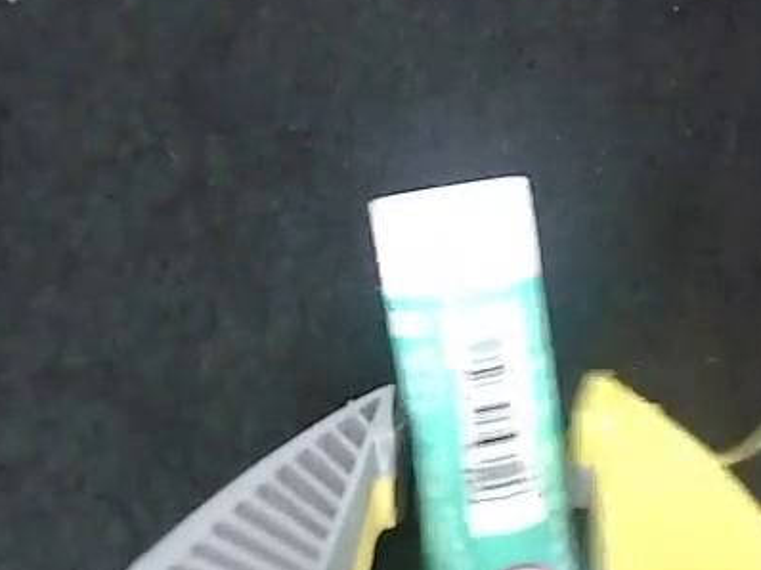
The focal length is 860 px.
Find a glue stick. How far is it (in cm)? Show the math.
Pixel: (463, 362)
Edges: (413, 460), (561, 439)
Size in the image = √((561 - 413)² + (460 - 439)²) = 149 px
Actual size ≈ 2.2 cm
Depth = focal length · actual size / size in the image = 860 · 2.2 / 149 = 12.7 cm
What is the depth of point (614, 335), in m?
0.17
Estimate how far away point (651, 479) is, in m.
0.11
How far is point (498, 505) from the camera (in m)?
0.12
